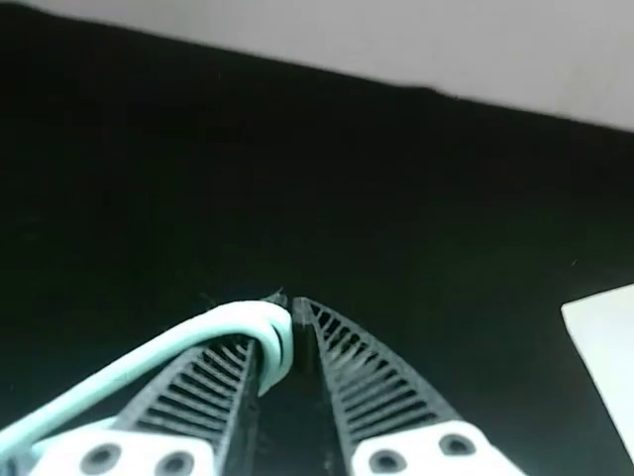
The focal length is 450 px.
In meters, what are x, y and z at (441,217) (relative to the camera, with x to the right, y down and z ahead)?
(0.110, -0.020, 0.432)

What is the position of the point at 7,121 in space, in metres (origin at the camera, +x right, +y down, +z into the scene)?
(-0.302, -0.110, 0.420)

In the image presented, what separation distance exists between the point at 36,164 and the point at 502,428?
45.8 centimetres

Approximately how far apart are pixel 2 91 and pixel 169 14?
7.08 inches

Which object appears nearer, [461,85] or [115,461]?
[115,461]

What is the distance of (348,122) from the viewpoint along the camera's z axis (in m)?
0.467

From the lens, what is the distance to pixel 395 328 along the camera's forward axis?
37.7 cm

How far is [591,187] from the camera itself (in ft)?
1.547

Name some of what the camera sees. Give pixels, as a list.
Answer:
- cord [179, 343]

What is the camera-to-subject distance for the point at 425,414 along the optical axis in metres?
0.086

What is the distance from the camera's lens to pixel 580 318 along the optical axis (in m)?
0.402

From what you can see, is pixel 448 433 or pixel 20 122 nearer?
pixel 448 433

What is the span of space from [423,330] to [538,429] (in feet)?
0.377

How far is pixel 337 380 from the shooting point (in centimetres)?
9.7

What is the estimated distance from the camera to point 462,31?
447 mm

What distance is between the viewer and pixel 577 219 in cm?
45.4

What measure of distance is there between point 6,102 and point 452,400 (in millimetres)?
489

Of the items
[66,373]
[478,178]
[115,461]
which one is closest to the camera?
[115,461]
